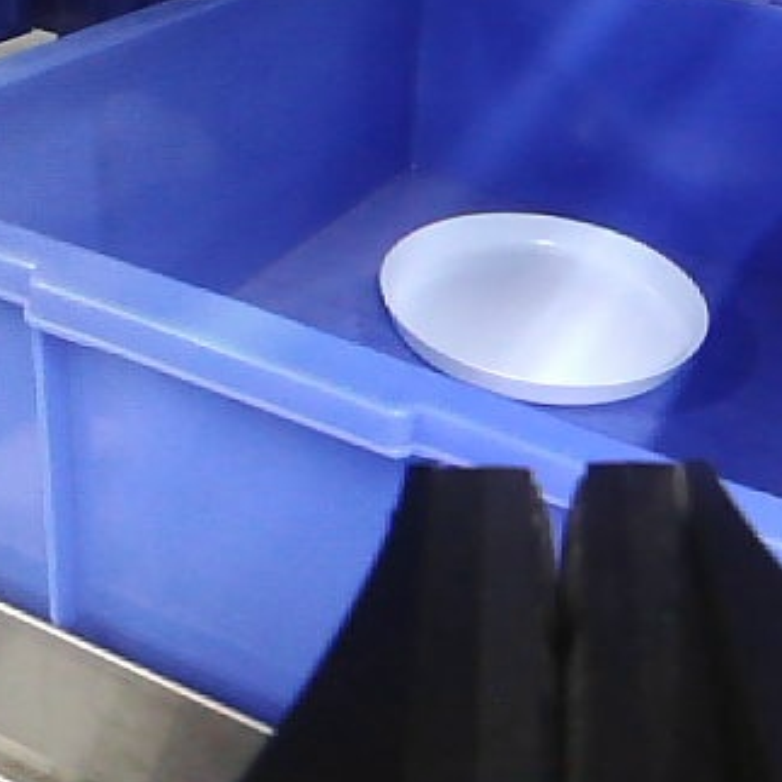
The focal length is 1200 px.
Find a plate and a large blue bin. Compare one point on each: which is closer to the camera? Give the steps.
Plate: pixel (543, 303), depth ≈ 66.2 cm
Large blue bin: pixel (238, 407), depth ≈ 34.9 cm
Compare the depths: 34.9 < 66.2
Closer: large blue bin
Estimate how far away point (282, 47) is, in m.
0.64
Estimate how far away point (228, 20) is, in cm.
58.3
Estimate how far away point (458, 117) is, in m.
0.80
